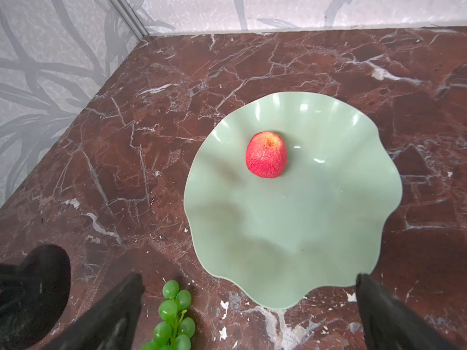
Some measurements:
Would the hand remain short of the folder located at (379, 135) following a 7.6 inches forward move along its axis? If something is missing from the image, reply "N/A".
N/A

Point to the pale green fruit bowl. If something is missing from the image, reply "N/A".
(278, 226)

